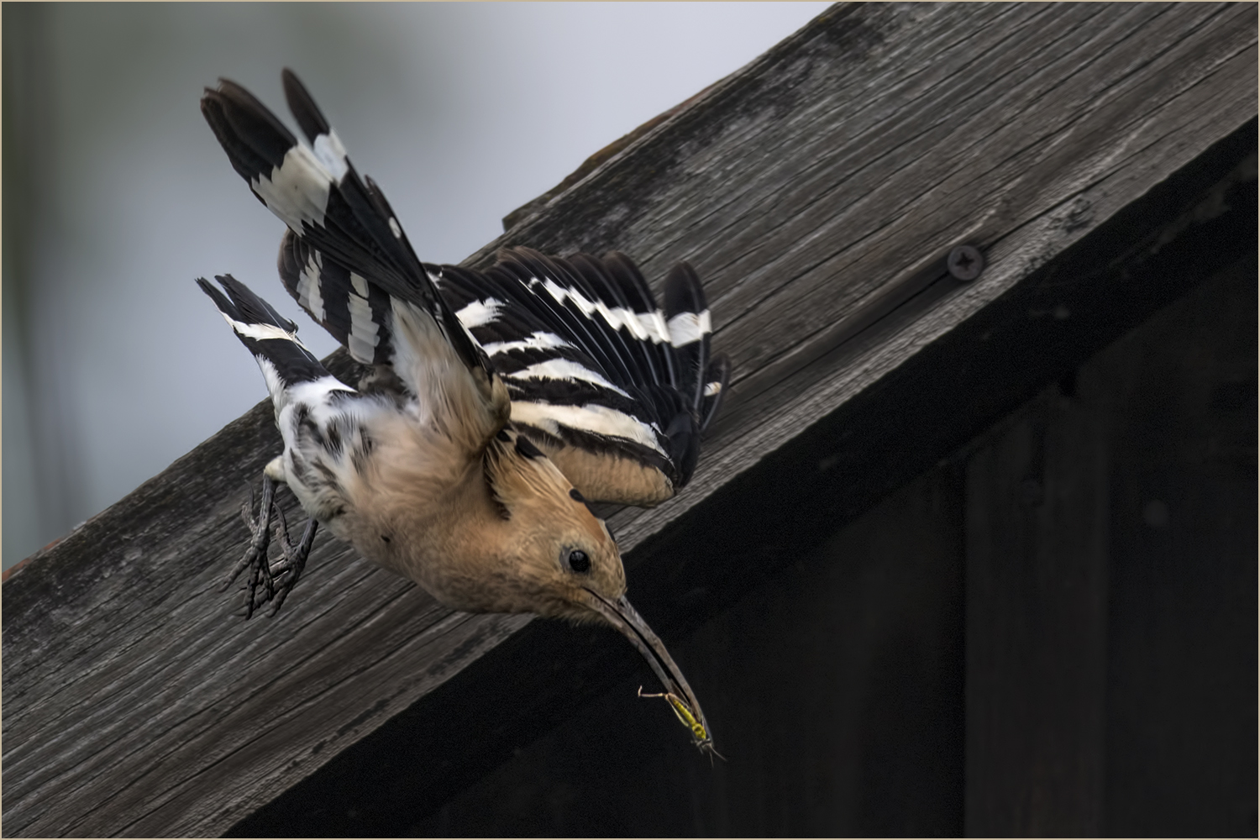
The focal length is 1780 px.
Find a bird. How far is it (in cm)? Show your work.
Position in the image: (459, 396)
Opposite edges: (202, 108), (716, 753)
Span in the image = √((716 − 202)² + (753 − 108)²) = 825 px
Physical span ≈ 24.0 cm
Distance from the camera = focal length × physical span ÷ span in the image = 1780 × 24.0 ÷ 825 = 51.8 cm
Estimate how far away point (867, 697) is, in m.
0.72
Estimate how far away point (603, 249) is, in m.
0.59
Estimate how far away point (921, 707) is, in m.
0.72
